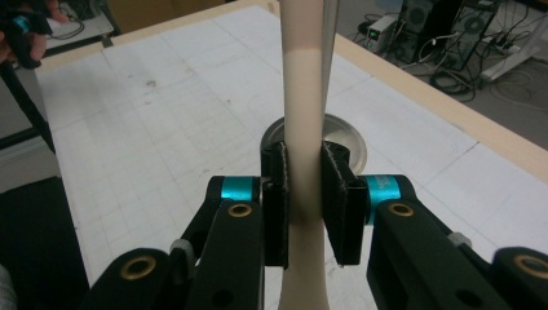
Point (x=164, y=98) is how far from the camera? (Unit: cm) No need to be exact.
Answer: 48 cm
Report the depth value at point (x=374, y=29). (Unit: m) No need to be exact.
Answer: 1.67 m
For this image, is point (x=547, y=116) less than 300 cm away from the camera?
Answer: yes
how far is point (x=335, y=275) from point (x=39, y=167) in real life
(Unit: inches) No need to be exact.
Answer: 56 in
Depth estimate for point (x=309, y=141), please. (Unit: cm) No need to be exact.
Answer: 10 cm
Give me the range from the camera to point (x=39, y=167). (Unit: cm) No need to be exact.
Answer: 122 cm
